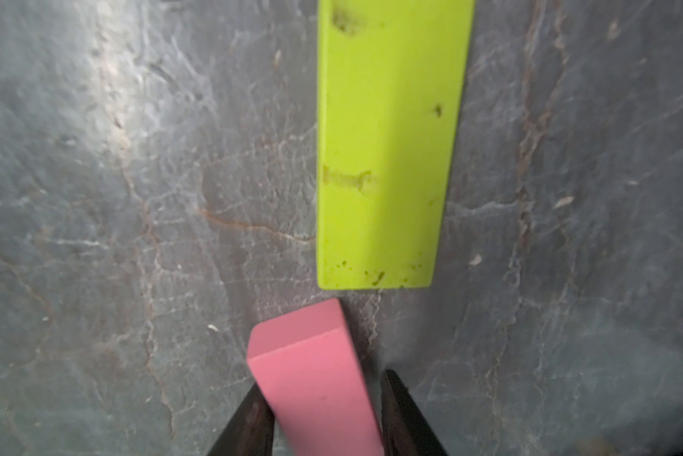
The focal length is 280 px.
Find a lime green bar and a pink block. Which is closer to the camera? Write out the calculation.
Lime green bar: pixel (393, 47), depth ~ 5.4 cm
Pink block: pixel (302, 360), depth ~ 7.6 cm
Compare the depths: 5.4 < 7.6
Answer: lime green bar
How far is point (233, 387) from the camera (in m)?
0.096
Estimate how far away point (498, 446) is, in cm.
11.9
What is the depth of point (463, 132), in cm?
7.5
